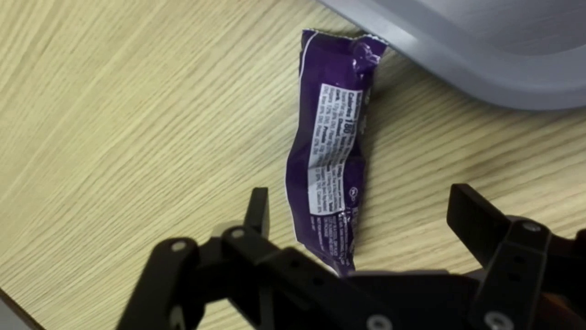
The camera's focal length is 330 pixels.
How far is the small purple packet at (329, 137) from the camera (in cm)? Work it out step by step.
True span ≈ 12.4 cm
Edges: (314, 253), (344, 37)
Span in the image = √((344 - 314)² + (253 - 37)²) = 218 px
Depth = focal length · true span / span in the image = 330 · 12.4 / 218 = 18.8 cm
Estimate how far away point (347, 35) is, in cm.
16.7
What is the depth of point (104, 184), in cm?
26.8
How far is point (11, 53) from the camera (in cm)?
23.7
